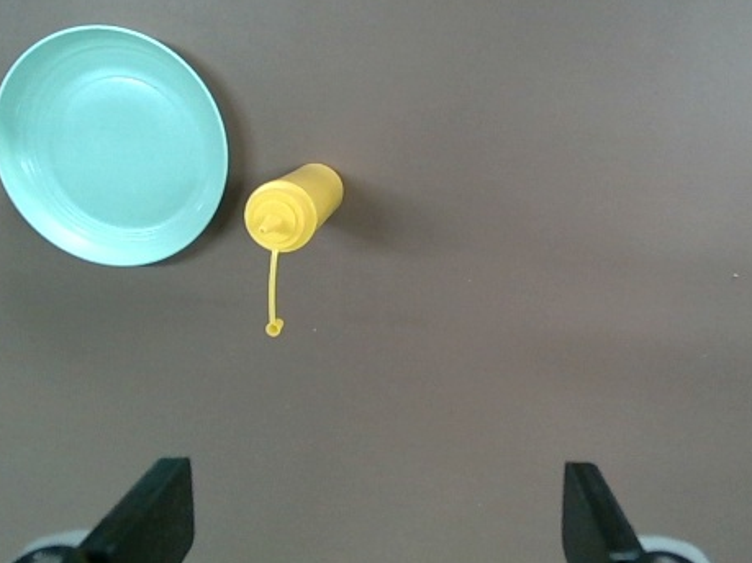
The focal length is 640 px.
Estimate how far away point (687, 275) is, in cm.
56.2
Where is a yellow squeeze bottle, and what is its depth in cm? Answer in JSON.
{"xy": [292, 205], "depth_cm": 40.4}
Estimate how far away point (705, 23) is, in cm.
51.3
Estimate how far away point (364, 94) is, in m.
0.533
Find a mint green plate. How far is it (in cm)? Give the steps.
Position in the image: (110, 144)
Endpoints: (109, 27), (109, 264)
Apparent size = 264 - 27 = 237 px
Physical size ≈ 19.9 cm
Distance from the camera = focal length × physical size / apparent size = 640 × 19.9 / 237 = 53.7 cm
